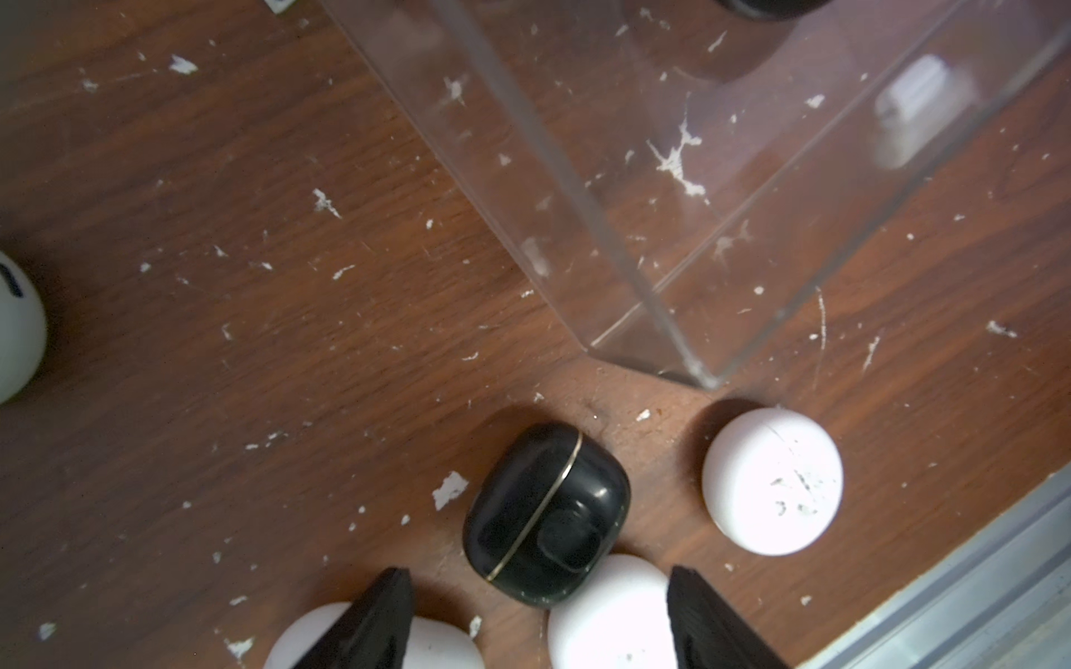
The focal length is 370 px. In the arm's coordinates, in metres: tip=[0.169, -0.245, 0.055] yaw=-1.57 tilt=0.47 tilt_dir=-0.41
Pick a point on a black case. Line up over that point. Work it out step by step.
Black case: at (548, 515)
Going straight down, the gripper lands at: (522, 532)
Error right in the picture ≈ 0.008 m
Error up in the picture ≈ 0.005 m
Picture right, in the arm's axes = (cos(yaw), sin(yaw)) = (cos(-1.57), sin(-1.57)) = (0.001, -1.000)
Picture up, in the arm's axes = (-sin(yaw), cos(yaw)) = (1.000, 0.001)
Move = error right × picture right + error up × picture up = 0.008 × (0.001, -1.000) + 0.005 × (1.000, 0.001) = (0.005, -0.008) m
Goal = tip + move = (0.169, -0.245) + (0.005, -0.008) = (0.174, -0.253) m
Distance to move = √(0.005² + (-0.008)²) = 0.009 m
Lined up to begin with (within 0.02 m)? 0.009 < 0.02, so yes
